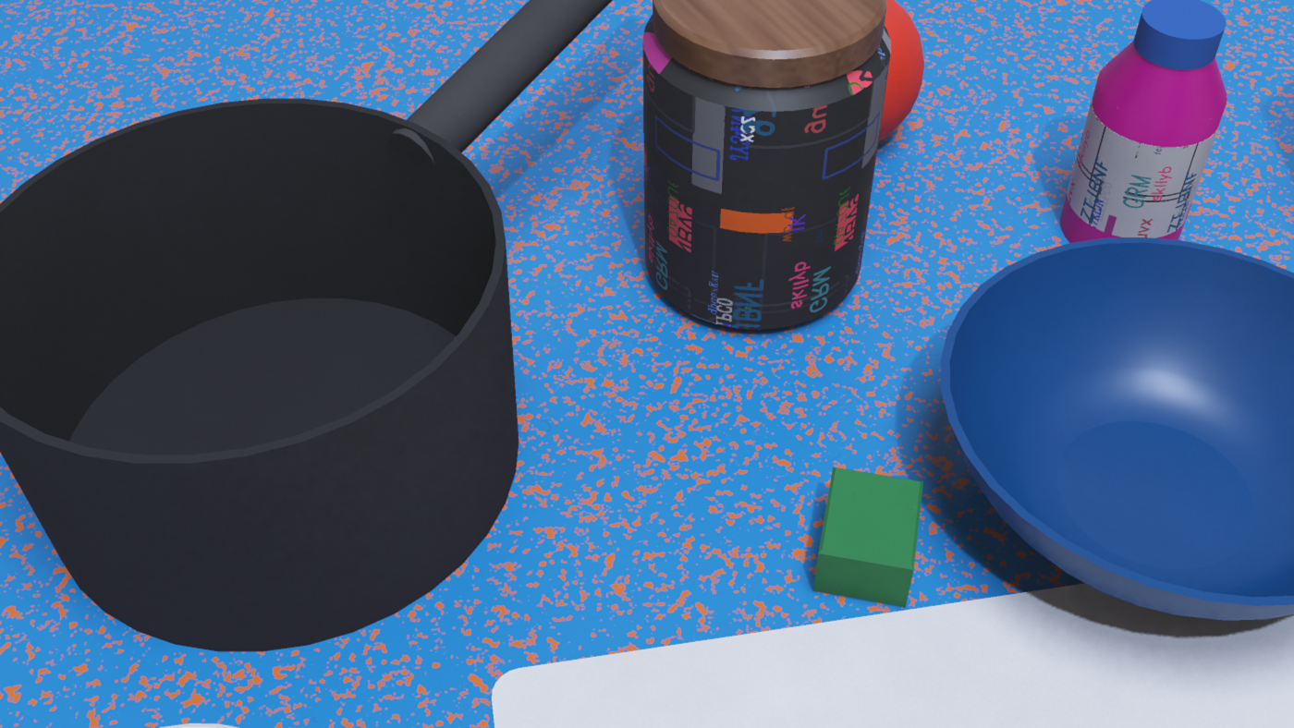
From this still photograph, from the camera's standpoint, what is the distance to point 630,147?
2.054ft

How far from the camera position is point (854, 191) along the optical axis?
19.86 inches

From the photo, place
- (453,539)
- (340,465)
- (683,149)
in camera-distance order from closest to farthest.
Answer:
(340,465) → (453,539) → (683,149)

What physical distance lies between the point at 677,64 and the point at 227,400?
0.674 ft

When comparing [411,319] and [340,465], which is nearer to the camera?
[340,465]

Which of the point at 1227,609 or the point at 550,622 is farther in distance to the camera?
the point at 550,622

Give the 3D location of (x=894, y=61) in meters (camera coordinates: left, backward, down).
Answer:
(-0.103, -0.577, -0.126)

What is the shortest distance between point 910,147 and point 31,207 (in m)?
0.37

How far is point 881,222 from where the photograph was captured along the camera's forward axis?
0.59m

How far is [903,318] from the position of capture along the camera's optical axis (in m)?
0.55

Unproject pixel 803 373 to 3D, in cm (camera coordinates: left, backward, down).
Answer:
(-5.9, -52.5, 0.4)

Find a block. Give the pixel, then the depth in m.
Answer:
(869, 537), 0.442 m

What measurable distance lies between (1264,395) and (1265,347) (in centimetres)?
1.7

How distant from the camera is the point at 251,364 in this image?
1.721 ft

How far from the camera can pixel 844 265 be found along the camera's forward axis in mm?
529

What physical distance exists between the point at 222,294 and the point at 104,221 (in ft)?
0.20

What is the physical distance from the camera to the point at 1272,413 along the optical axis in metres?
0.49

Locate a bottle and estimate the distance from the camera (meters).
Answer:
(1149,127), 0.520 meters

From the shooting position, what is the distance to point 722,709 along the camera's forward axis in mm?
423
